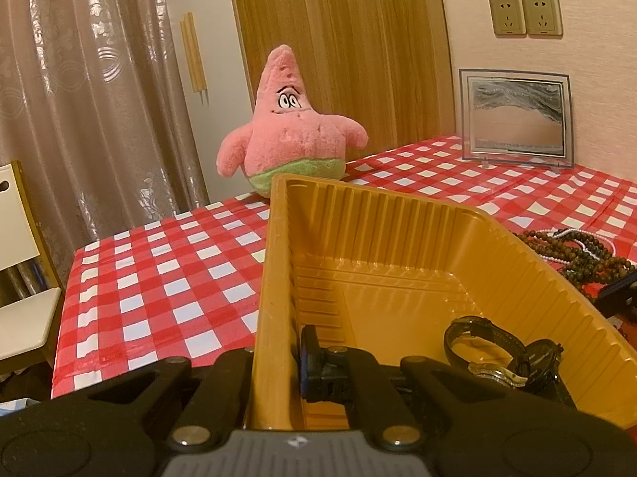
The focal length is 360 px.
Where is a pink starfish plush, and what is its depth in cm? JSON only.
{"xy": [287, 133], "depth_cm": 50.6}
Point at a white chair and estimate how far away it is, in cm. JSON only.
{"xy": [4, 268], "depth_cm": 107.1}
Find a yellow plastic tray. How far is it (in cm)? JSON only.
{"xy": [403, 229], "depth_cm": 32.3}
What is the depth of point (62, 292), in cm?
114.7
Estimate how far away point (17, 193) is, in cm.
101.3
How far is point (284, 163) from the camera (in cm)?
51.7
